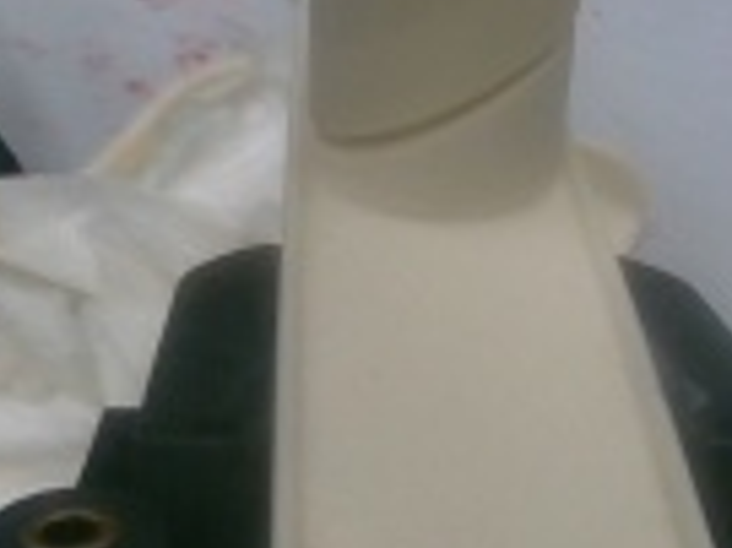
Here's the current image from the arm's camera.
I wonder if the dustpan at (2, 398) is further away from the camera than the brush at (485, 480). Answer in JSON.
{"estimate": true}

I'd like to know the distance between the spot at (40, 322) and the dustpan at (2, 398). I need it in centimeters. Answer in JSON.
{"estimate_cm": 1.6}

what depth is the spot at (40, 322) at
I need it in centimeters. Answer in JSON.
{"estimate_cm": 20.2}

